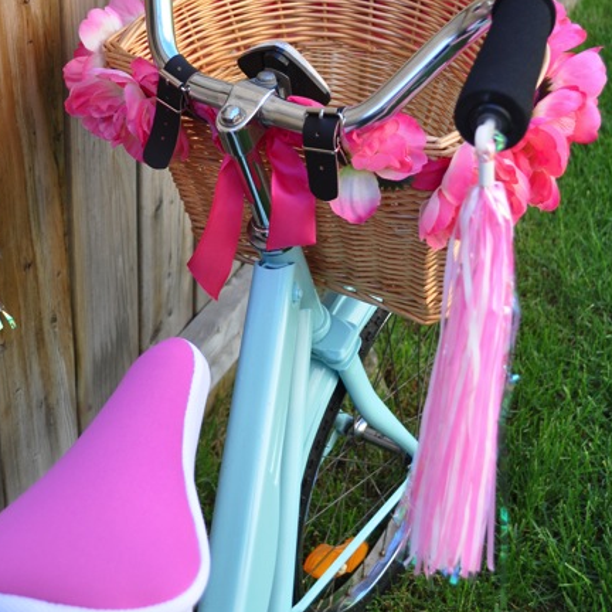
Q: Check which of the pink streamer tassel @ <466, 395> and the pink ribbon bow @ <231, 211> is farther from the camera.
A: The pink ribbon bow
